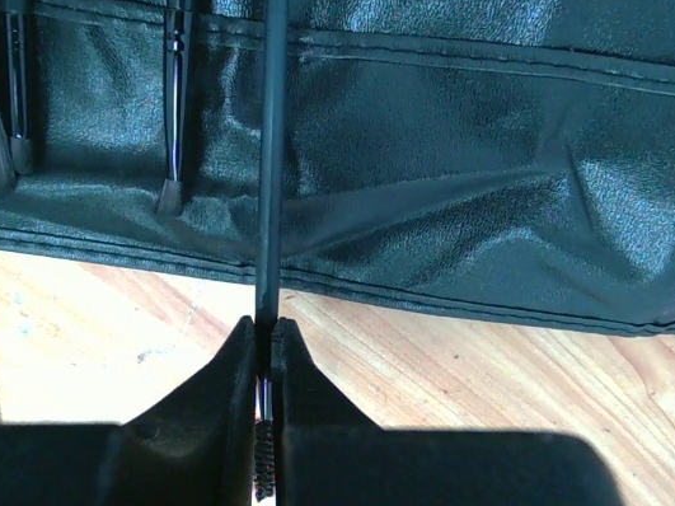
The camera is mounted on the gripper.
- viewer distance to the spot at (x=197, y=315) (centimetres): 17
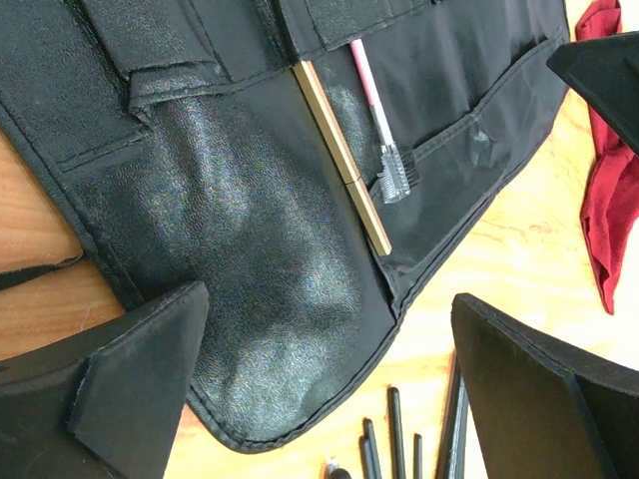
- viewer distance to the spot at (x=366, y=216) (centimetres): 20
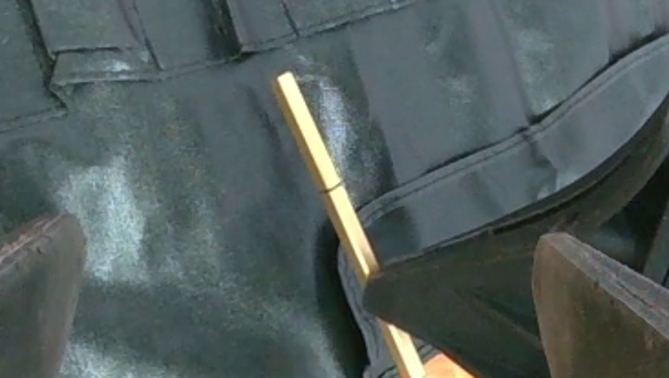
- viewer distance to the spot at (x=435, y=33) (centimetres): 34
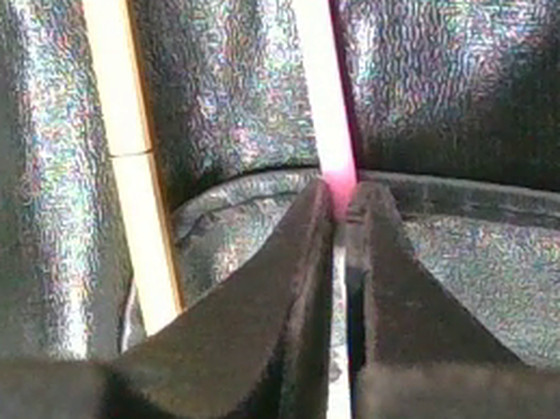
- viewer distance to the spot at (x=180, y=221) (centimetres): 16
